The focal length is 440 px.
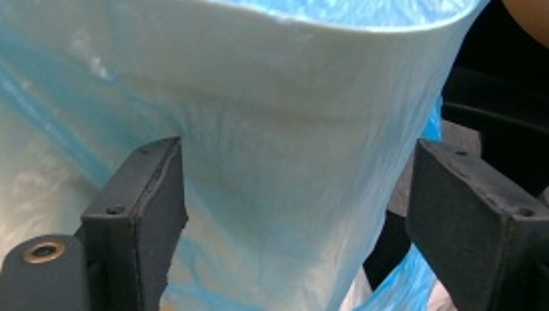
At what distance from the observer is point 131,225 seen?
0.067 meters

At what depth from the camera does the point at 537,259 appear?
74 millimetres

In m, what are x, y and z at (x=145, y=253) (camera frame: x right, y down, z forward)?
(-0.022, 0.016, 0.072)

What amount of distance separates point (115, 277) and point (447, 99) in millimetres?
468

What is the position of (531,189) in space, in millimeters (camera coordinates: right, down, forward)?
(310, 41, 533)

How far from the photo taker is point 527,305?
0.252ft

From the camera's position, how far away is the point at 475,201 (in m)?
0.082

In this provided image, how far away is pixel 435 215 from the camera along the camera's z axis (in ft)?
0.313

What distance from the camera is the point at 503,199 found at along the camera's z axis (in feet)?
0.256

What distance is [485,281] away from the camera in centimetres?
7.8

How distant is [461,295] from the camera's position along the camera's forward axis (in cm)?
8.6

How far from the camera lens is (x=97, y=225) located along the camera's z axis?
0.220 feet

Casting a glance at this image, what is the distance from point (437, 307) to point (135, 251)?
39.2 centimetres

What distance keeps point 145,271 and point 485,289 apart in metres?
0.059

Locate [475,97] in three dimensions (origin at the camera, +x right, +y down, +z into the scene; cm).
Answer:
(22.3, -6.4, 48.7)
